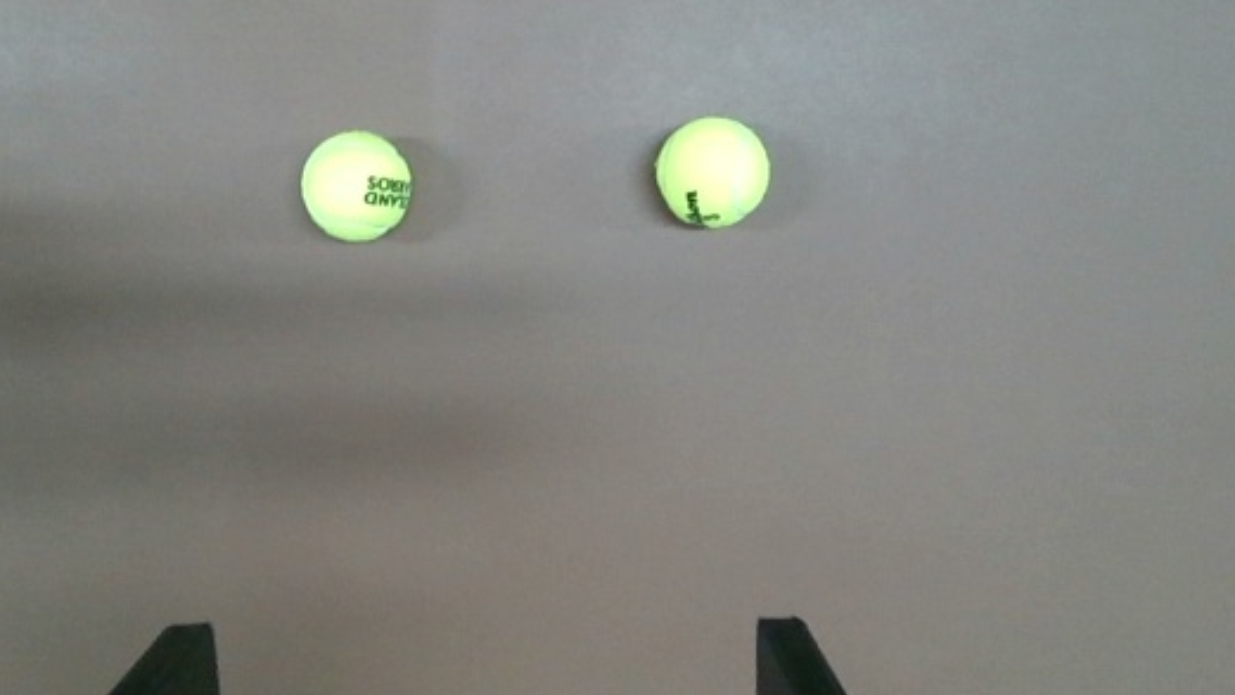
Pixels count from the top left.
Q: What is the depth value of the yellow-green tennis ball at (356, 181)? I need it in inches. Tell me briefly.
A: It's about 21.3 inches away.
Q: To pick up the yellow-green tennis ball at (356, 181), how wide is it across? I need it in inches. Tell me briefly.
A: The yellow-green tennis ball at (356, 181): about 2.6 inches.
